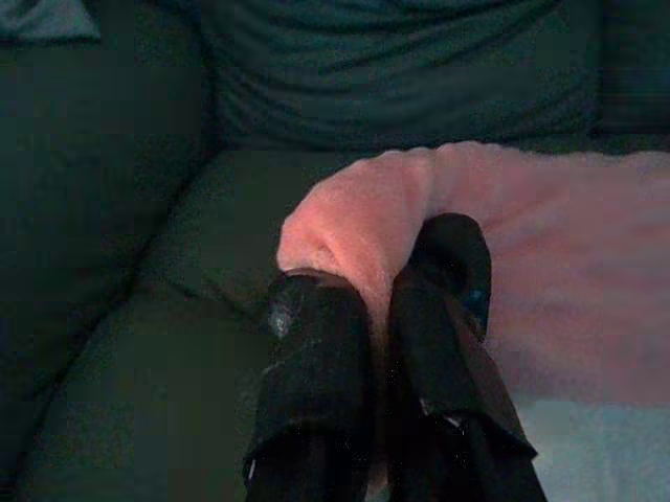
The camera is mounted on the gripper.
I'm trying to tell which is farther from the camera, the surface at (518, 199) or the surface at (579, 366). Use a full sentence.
Seen from the camera, of the surface at (518, 199) and the surface at (579, 366) the further one is the surface at (518, 199).
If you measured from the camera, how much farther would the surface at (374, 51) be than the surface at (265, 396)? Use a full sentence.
Measured from the camera, the surface at (374, 51) sits behind the surface at (265, 396) by 393 mm.
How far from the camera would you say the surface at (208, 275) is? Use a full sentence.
The distance from the camera to the surface at (208, 275) comes out to 337 mm.
